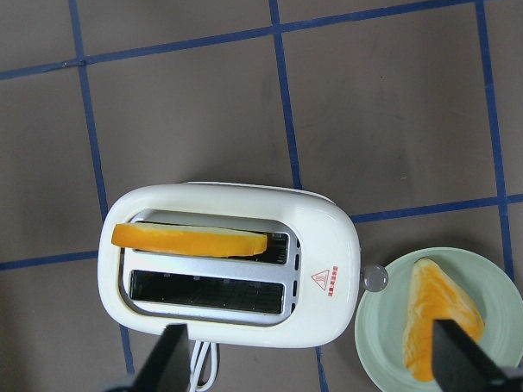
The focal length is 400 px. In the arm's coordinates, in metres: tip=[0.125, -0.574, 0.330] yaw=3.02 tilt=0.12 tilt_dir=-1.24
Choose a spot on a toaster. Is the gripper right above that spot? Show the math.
Toaster: at (233, 270)
Spot straight below the gripper: (304, 254)
Offset right in the picture ≈ -0.060 m
Offset up in the picture ≈ -0.013 m
Picture right, in the arm's axes = (cos(yaw), sin(yaw)) = (cos(3.02), sin(3.02)) = (-0.993, 0.121)
Picture up, in the arm's axes = (-sin(yaw), cos(yaw)) = (-0.121, -0.993)
Move = offset right × picture right + offset up × picture up = -0.060 × (-0.993, 0.121) + (-0.013) × (-0.121, -0.993) = (0.061, 0.006) m
Target = tip + move = (0.125, -0.574) + (0.061, 0.006) = (0.186, -0.568) m
Length of the move = √(0.061² + 0.006²) = 0.061 m
Lined up (within 0.02 m)? 0.061 ≥ 0.02, so no
